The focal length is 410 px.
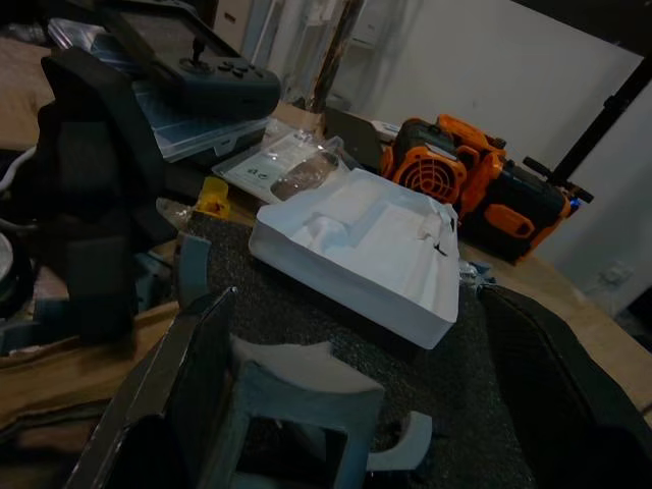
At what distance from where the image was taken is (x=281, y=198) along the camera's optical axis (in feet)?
1.079

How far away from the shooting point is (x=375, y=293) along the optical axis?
193mm

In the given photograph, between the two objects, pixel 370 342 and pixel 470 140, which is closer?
pixel 370 342

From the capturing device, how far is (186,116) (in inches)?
11.86

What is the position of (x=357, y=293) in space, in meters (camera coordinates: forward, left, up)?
(0.195, -0.014, -0.026)

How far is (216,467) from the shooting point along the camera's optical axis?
8.7 centimetres

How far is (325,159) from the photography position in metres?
0.420

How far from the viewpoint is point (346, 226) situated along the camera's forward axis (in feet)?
0.753

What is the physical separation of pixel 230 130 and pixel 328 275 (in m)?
0.180

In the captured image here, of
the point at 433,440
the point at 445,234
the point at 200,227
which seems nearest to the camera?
the point at 433,440

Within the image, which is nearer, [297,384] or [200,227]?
[297,384]

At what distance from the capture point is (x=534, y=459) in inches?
2.94

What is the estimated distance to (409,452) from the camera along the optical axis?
13.7cm

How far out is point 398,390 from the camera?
17.4 centimetres

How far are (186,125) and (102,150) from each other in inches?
5.69

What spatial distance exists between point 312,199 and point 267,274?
0.060 meters

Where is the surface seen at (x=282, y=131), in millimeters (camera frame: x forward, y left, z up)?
(430, 46, 111)

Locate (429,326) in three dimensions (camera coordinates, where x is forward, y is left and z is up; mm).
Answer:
(189, -46, -40)

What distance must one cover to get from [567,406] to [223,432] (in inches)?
2.68

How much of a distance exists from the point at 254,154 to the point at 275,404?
298 mm

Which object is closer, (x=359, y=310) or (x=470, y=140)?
(x=359, y=310)

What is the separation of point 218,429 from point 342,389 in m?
0.029

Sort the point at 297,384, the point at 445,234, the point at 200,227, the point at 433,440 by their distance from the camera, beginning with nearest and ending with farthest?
1. the point at 297,384
2. the point at 433,440
3. the point at 200,227
4. the point at 445,234
